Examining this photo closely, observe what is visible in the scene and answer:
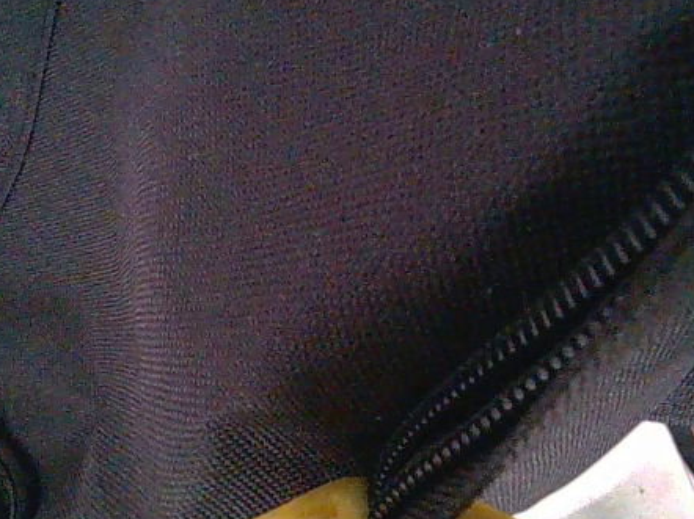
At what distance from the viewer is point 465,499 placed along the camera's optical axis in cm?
6.2

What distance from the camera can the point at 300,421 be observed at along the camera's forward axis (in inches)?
3.89

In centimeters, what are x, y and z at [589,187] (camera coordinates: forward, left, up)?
(7.1, -2.8, 0.8)

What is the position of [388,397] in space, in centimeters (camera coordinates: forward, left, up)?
(8.9, -0.6, -2.0)

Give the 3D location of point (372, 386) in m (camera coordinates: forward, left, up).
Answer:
(0.090, -0.004, -0.019)

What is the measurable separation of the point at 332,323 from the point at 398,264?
0.015 m

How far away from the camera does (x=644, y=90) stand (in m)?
0.067

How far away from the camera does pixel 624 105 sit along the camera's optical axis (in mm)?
68

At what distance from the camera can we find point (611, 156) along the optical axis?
0.069 m

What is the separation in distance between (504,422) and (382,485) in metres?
0.020

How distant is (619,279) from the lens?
57mm

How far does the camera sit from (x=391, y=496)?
71 mm

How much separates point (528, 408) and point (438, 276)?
2.7cm

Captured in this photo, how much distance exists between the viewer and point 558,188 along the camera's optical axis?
0.073 metres

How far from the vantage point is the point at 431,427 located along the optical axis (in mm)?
71

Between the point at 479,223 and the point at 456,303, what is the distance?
1.1cm

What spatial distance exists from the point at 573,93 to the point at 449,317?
0.032 m
